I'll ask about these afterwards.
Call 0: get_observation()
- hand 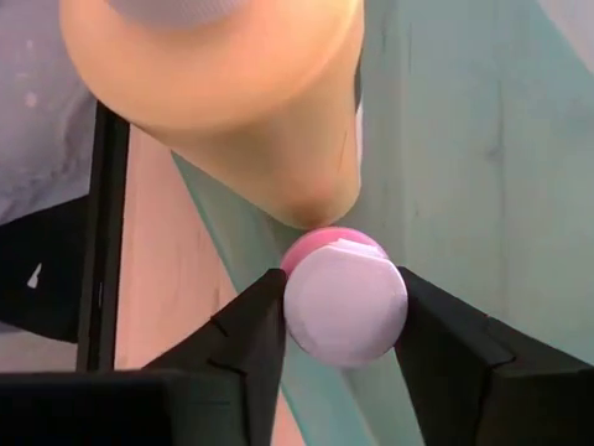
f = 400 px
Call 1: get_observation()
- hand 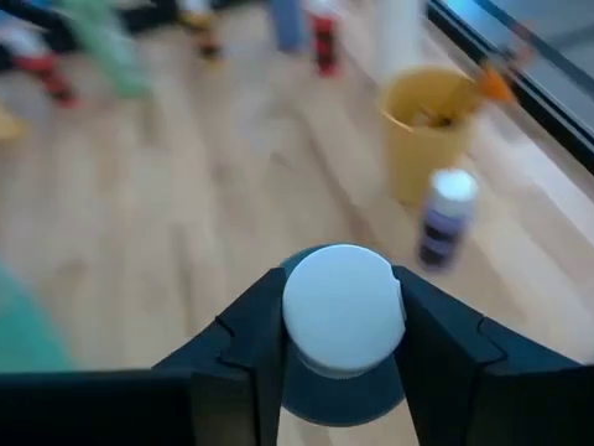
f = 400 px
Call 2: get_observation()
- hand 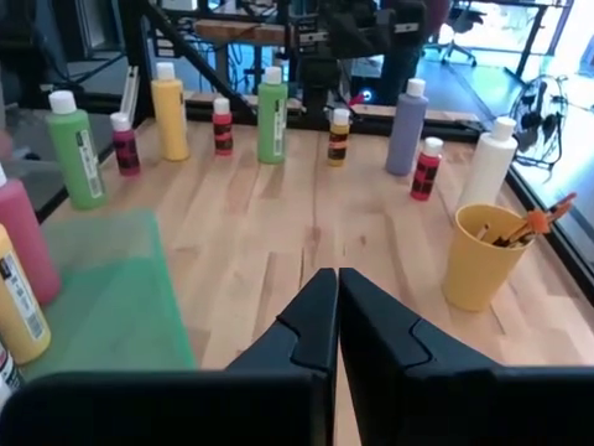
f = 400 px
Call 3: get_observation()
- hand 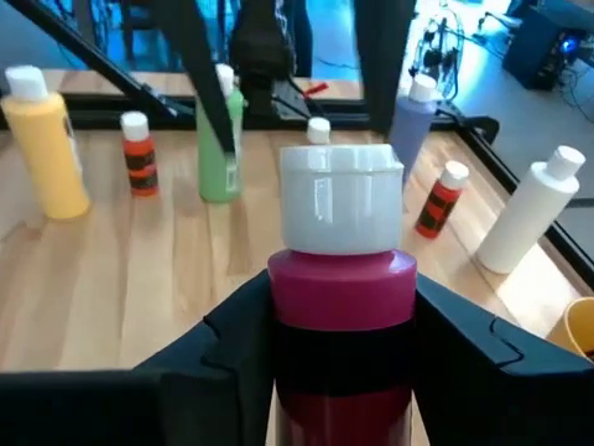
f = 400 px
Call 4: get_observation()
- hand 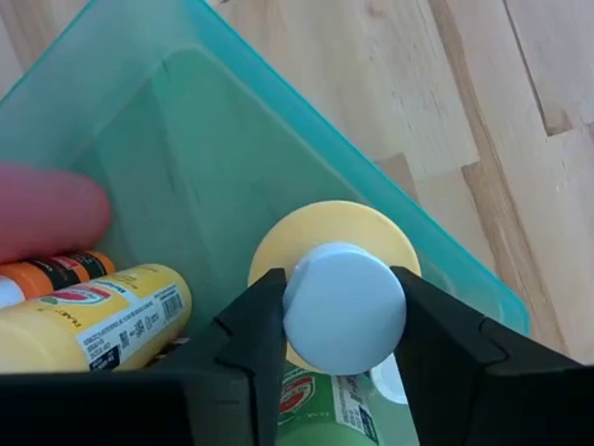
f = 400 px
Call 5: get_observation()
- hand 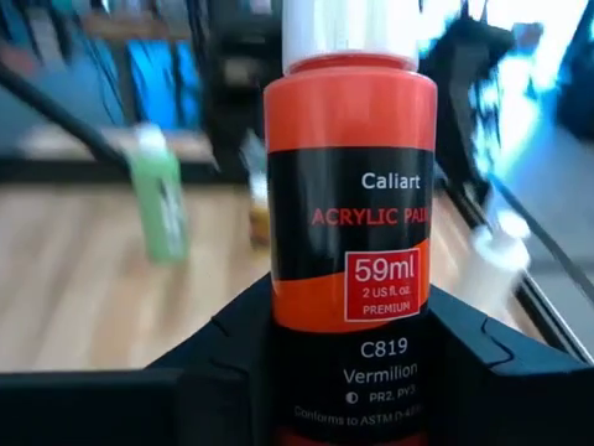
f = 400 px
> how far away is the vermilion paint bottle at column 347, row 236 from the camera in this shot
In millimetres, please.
70
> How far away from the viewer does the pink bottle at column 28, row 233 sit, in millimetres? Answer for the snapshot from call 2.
398
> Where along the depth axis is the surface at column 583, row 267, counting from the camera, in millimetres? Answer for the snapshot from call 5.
1834
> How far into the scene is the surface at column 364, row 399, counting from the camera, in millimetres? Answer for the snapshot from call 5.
72
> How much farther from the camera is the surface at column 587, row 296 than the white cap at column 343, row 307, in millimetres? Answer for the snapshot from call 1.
226
